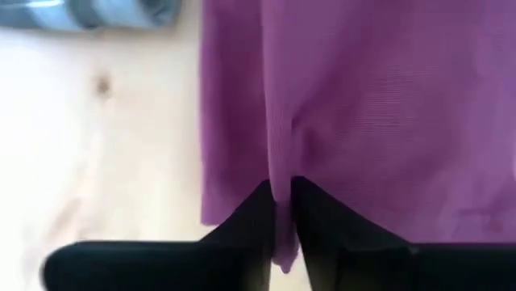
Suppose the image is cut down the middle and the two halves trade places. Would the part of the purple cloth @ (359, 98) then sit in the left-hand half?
Yes.
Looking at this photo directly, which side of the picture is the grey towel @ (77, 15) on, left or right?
Left.
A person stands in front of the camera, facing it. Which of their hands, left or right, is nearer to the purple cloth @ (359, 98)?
Left.
